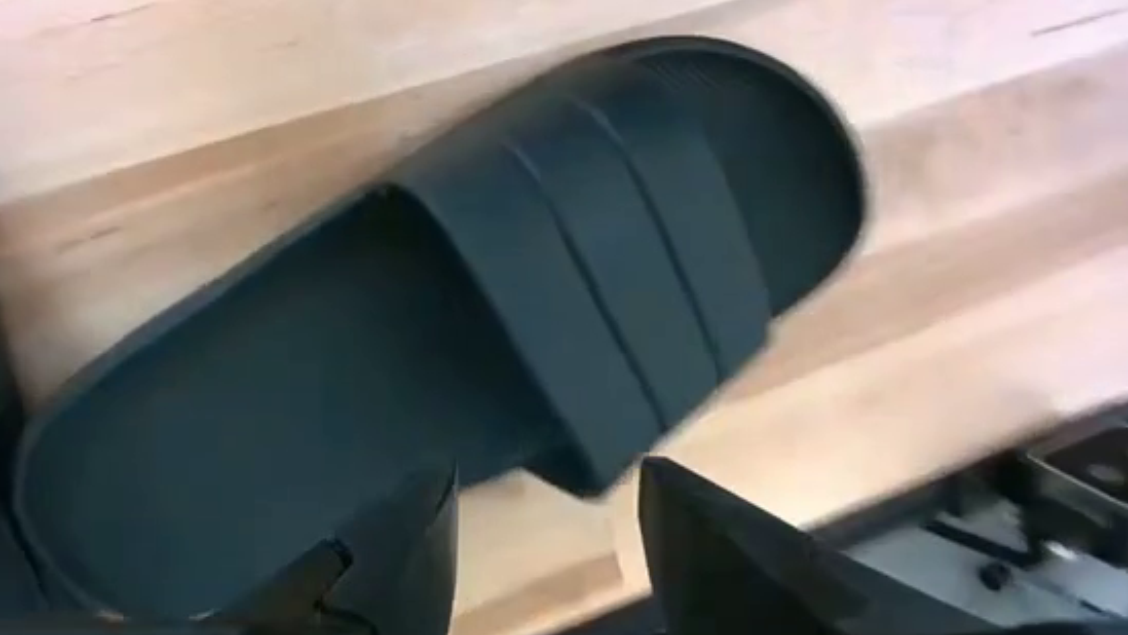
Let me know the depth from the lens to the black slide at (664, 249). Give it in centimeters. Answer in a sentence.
The camera is separated from the black slide at (664, 249) by 17.3 cm.
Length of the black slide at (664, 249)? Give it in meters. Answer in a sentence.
A ruler laid along the black slide at (664, 249) would read about 0.281 m.
